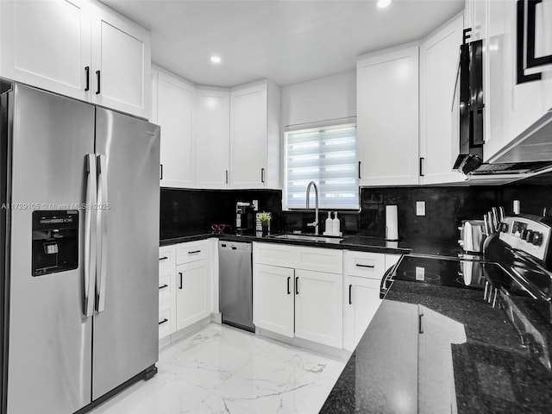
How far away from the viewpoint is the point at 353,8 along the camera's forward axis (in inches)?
75.0

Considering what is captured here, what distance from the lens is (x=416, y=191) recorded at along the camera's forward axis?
2523mm

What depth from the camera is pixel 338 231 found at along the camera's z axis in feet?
9.28

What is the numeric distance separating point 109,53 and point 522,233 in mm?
2531

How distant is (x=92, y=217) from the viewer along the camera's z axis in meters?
1.60

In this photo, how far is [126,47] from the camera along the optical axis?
2.00 meters

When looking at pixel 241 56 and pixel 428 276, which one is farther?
pixel 241 56

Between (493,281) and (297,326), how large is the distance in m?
1.64

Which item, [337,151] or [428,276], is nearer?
[428,276]

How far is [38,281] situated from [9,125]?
75 centimetres

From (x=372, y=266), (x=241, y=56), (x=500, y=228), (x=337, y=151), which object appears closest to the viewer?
(x=500, y=228)

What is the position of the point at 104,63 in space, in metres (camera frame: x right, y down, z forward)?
(-1.11, -0.93, 1.87)

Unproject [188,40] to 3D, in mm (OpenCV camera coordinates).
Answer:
(-694, -1322, 2279)

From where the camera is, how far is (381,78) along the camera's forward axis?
239cm

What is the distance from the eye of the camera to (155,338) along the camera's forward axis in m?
2.05

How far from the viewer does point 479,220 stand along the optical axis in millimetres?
2164

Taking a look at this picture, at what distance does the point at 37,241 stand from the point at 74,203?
246 millimetres

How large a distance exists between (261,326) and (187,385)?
844mm

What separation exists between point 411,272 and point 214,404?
1425 millimetres

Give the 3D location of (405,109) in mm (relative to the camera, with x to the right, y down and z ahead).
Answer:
(1032, -771, 2287)

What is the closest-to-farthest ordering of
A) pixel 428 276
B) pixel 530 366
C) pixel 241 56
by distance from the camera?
pixel 530 366 < pixel 428 276 < pixel 241 56

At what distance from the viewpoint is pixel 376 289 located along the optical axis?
2.13m

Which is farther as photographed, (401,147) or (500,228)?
(401,147)
